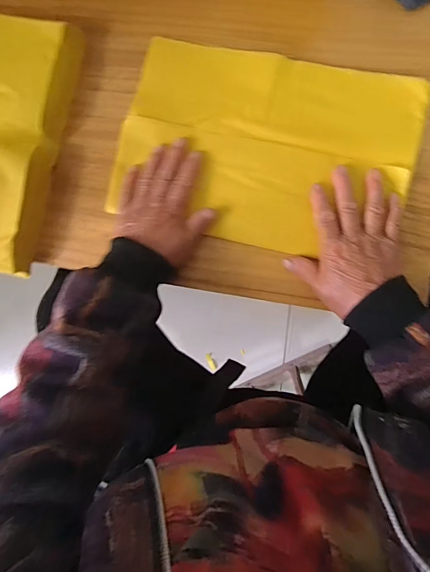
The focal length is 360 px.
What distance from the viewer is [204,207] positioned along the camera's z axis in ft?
1.28

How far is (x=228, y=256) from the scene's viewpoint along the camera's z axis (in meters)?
0.39

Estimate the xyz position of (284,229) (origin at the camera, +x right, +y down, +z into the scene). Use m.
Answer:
(0.076, -0.062, 0.376)

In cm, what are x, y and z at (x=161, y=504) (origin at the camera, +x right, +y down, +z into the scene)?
(-3.3, 13.9, 25.8)

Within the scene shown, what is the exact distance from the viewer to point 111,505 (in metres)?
0.26

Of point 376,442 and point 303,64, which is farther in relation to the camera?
point 303,64

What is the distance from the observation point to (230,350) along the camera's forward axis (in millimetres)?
871

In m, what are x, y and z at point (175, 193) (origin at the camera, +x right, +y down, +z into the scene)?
(-0.041, -0.102, 0.388)

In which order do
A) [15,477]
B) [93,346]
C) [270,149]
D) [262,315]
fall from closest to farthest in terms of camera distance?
[15,477]
[93,346]
[270,149]
[262,315]

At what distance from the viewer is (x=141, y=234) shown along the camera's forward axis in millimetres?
373

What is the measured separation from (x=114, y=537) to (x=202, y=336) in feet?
2.13

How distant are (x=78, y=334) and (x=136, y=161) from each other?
7.92 inches

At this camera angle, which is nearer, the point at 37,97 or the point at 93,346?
the point at 93,346

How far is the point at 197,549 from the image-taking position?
0.718 ft

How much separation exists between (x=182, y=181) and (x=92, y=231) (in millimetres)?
125

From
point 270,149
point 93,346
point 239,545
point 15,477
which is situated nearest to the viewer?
point 239,545

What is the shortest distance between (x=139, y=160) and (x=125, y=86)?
0.331 feet

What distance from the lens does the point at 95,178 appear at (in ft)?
1.43

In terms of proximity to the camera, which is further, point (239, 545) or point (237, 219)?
point (237, 219)

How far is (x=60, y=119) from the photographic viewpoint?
1.399 ft

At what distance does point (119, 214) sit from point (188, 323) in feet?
1.65

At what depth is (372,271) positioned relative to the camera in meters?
0.33

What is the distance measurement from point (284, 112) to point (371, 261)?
18.7 cm
